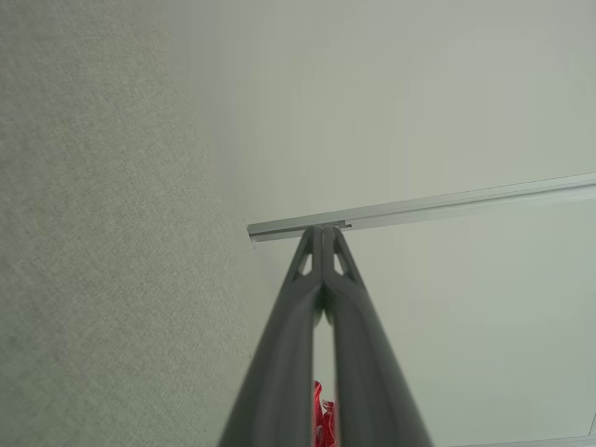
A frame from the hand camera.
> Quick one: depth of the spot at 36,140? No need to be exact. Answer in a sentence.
The camera is 0.17 metres from the spot at 36,140.
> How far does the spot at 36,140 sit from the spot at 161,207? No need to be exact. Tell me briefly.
Around 0.10 metres, point to point.
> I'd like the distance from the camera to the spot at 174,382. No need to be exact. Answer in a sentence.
I'd estimate 0.24 metres.
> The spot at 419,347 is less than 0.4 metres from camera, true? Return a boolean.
False
